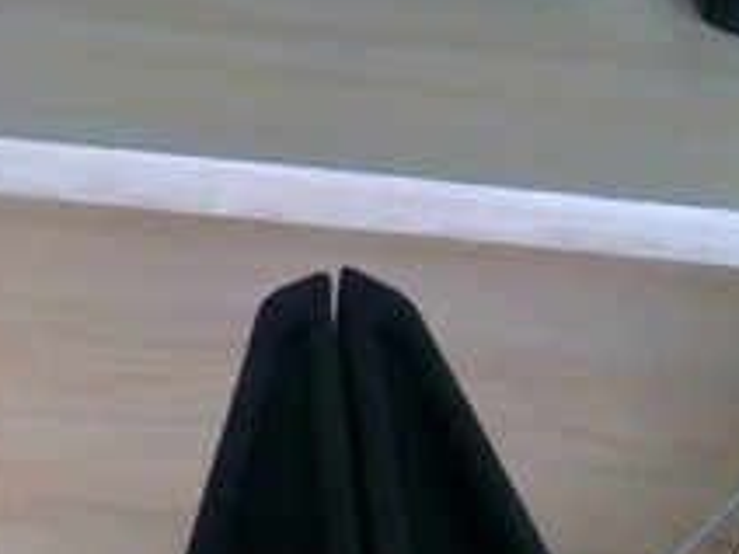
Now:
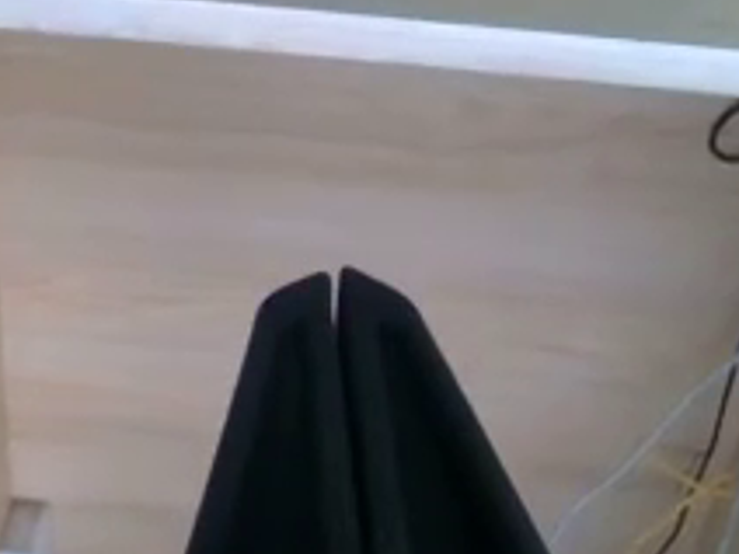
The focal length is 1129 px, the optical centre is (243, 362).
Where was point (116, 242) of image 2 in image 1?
[100, 317]
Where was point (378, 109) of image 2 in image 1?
hidden
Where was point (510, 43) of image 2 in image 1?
[582, 215]
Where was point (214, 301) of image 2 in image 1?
[209, 381]
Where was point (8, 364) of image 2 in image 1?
out of view
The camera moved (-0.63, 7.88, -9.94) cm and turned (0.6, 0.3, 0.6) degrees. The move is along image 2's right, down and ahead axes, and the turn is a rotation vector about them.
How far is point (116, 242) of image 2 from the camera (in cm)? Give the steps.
In image 1: (100, 317)
Lens distortion: small
With the camera's turn undone = (100, 317) rotated by (-0.6, -0.3, -0.6) degrees = (94, 330)
Disparity in y = 330 - 242 = 88 px
Pixels from centre = 330 - 362 = -32 px
Depth = (focal length · move down - pixels from centre · move ahead) / disparity = (1129 · 7.88 - (-32) · (-9.94)) / 88 = (8896.52 - 318.08) / 88 = 8578.44 / 88 = 97.5 cm
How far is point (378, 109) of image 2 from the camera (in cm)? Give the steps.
In image 1: hidden, so can't triangulate
Depth ≈ 88.7 cm
